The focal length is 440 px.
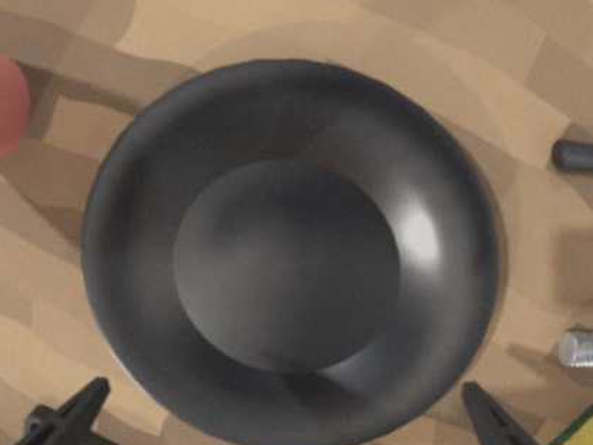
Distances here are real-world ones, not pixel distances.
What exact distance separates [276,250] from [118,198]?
0.065m

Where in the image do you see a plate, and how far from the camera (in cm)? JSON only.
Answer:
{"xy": [290, 256], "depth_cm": 17.0}

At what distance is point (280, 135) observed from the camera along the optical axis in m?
0.154

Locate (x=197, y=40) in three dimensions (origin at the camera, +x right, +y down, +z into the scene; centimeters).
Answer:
(-3.8, -7.0, 15.6)

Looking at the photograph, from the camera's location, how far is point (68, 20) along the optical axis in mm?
156

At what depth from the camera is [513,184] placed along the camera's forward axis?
15.9 centimetres

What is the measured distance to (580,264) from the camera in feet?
0.537

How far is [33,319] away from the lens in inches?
7.74

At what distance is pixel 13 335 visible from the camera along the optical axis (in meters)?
0.201

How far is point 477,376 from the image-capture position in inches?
7.17

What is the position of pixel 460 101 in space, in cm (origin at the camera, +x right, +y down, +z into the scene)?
(6.1, -4.6, 15.3)

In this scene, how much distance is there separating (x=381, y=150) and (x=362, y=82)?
0.083ft

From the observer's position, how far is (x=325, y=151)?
0.511ft

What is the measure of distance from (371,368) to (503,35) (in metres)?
0.146

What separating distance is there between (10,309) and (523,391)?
0.268 metres
